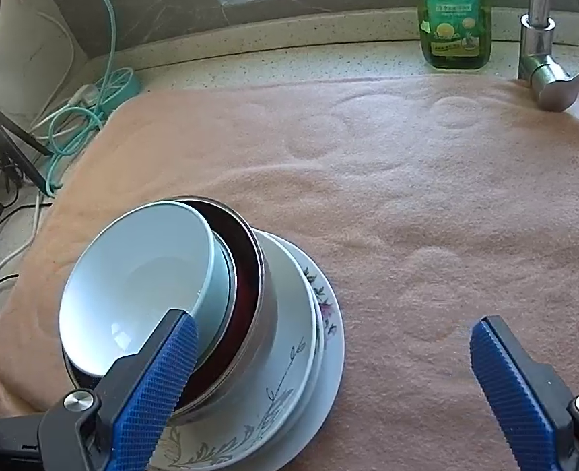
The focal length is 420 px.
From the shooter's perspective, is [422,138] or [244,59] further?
[244,59]

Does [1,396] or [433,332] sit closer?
[433,332]

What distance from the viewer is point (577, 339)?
0.743ft

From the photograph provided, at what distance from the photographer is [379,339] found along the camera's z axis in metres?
0.276

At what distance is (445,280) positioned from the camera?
28.5cm

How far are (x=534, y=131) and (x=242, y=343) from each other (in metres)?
0.313

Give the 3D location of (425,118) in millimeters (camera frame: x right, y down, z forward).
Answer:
(131, -114, 377)

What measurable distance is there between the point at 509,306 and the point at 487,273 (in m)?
0.032

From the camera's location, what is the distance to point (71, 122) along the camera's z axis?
2.070ft

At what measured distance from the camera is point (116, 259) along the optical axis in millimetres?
242

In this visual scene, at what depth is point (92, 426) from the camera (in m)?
0.076

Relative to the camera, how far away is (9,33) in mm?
547

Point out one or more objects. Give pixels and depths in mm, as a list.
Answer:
- steel bowl (263,294): 210 mm
- white bowl (141,281): 240 mm
- floral plate (262,412): 242 mm
- pink towel (565,254): 260 mm

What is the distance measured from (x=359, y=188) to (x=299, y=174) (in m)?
0.060

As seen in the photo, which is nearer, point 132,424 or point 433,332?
point 132,424

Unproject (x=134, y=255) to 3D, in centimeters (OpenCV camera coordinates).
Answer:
(-9.5, 1.3, 24.4)

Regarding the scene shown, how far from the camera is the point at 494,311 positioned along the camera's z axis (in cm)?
25.9

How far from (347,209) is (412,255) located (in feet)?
0.223
